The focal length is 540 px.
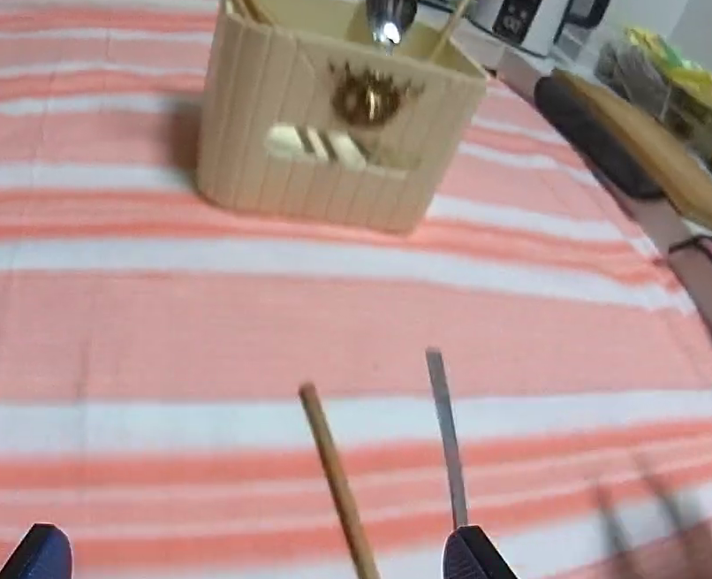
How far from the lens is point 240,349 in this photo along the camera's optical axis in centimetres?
26.6

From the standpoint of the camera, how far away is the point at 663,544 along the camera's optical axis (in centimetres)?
27.3

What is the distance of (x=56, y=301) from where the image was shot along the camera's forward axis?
248 mm

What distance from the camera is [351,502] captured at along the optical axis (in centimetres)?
22.4

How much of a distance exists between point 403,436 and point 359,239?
0.483ft

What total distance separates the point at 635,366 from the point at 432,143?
226 millimetres

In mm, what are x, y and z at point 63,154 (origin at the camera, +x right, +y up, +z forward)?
(-198, 103, 336)

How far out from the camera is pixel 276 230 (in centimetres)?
34.3

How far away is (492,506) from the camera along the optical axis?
0.250 meters

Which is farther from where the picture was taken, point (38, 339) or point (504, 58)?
point (504, 58)

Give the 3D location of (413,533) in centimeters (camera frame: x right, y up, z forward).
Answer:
(2.9, -10.7, 22.6)

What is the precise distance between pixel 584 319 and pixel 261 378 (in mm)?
264

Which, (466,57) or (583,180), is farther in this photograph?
(583,180)

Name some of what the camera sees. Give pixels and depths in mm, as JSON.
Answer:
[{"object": "wooden cutting board", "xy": [665, 154], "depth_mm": 607}, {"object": "beige utensil holder", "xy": [330, 127], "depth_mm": 314}, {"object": "metal spoon", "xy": [392, 8], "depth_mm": 368}, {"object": "metal utensil handle", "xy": [448, 438], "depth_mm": 271}]

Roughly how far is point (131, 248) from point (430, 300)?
0.602 ft

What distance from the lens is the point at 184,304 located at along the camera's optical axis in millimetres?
274

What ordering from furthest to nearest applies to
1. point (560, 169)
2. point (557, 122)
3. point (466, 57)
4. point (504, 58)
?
point (504, 58) > point (557, 122) > point (560, 169) > point (466, 57)

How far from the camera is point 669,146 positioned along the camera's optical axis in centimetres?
66.2
